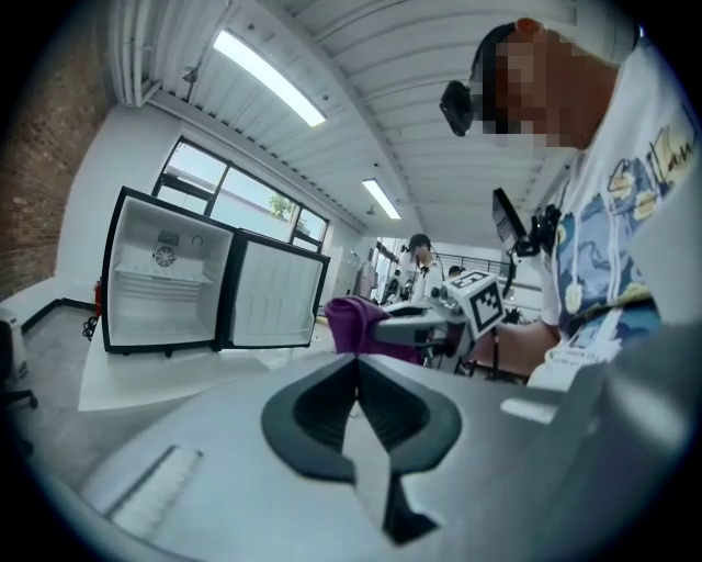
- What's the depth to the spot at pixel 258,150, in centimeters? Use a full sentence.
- The z-distance from the camera to the spot at pixel 258,150 is 195.3 cm.
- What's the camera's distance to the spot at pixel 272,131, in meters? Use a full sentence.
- Seen from the camera, the spot at pixel 272,131 lies at a depth of 1.608 m.
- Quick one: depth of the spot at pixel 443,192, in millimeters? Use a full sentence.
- In this image, the depth of the spot at pixel 443,192 is roughly 2236 mm.
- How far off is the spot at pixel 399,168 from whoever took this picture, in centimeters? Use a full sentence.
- The spot at pixel 399,168 is at a depth of 199.7 cm.
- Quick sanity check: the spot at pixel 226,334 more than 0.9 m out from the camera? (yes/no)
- No
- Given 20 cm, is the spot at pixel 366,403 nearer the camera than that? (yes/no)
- Yes
